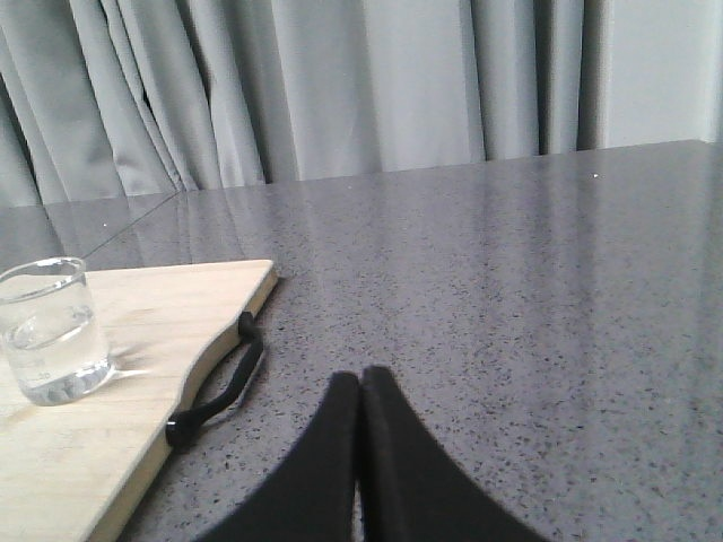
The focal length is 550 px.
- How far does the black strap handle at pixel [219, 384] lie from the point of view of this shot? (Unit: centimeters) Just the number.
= 30.5
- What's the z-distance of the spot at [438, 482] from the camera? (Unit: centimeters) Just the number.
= 7.4
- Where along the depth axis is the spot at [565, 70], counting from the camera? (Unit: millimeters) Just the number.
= 675
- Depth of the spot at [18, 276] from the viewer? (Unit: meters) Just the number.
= 0.285
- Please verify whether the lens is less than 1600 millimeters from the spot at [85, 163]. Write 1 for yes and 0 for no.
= 1
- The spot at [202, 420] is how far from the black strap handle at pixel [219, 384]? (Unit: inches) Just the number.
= 1.7
